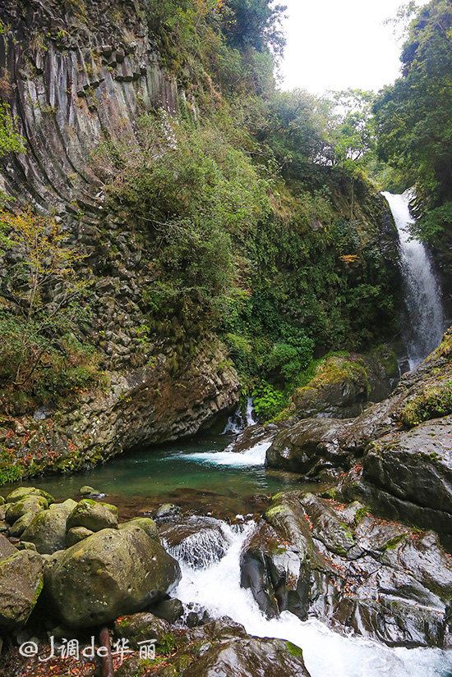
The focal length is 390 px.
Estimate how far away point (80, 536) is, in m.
4.664
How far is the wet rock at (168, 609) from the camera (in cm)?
449.8
